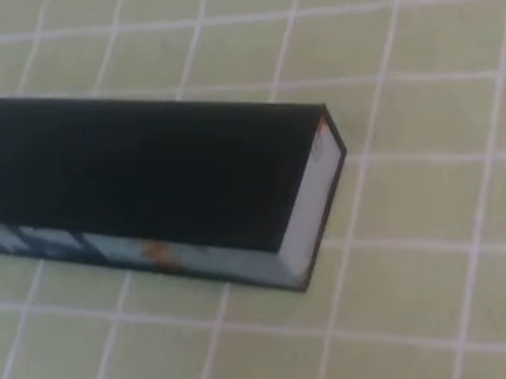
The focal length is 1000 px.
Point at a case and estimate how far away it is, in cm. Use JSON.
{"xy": [139, 170], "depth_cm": 42.3}
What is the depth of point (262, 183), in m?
0.394
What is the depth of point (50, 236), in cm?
43.8
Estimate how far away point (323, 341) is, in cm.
39.8
